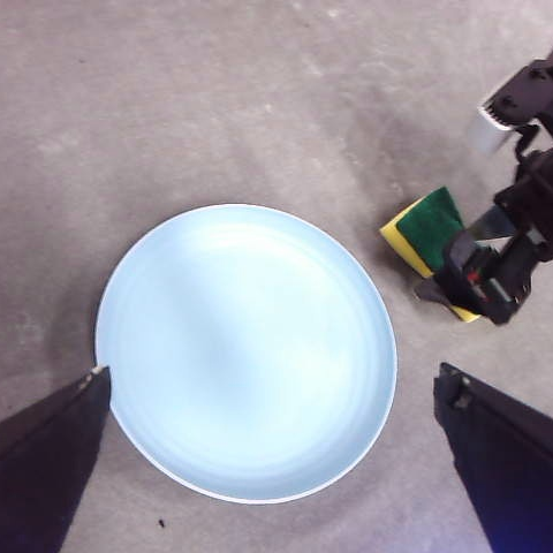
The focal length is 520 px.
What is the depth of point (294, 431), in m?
0.345
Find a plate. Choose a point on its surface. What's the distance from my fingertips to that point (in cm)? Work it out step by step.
Where the fingertips would meet: pixel (273, 383), depth: about 13.3 cm
Plate: pixel (247, 354), depth: about 36.0 cm
Forward = object depth - fingertip depth = 36.0 - 13.3 = 22.7 cm
Right of the fingertips: about -1.8 cm
Down from the fingertips: about 2.6 cm
Straight-line distance = sqrt(forward^2 + right^2 + down^2) = sqrt(22.7^2 + (-1.8)^2 + 2.6^2) = 22.9 cm
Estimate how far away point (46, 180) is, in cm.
37.8
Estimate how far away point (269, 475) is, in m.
0.323
